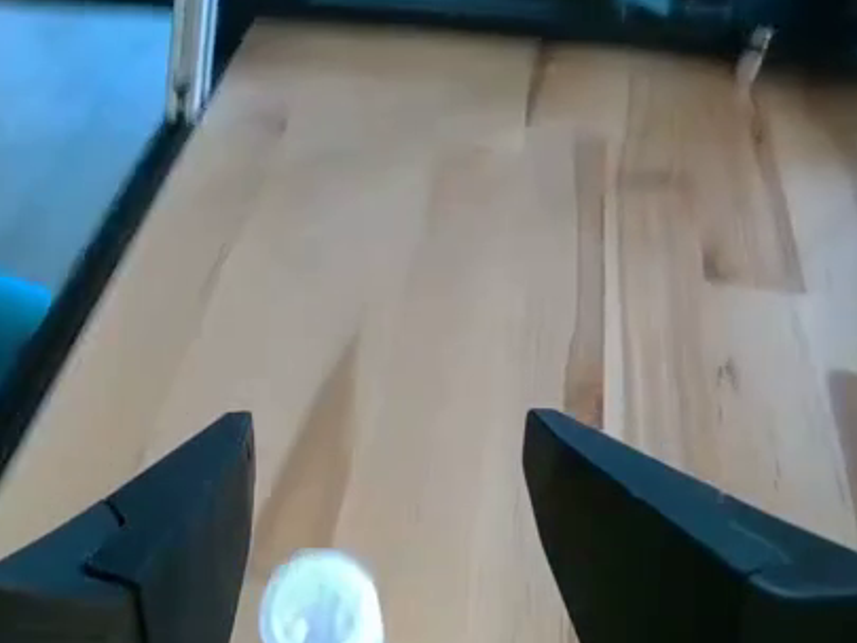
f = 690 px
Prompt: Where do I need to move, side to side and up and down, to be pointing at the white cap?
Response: Move 0.6 in left and 2.9 in down.

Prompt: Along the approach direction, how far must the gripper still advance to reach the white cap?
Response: 1.6 in more.

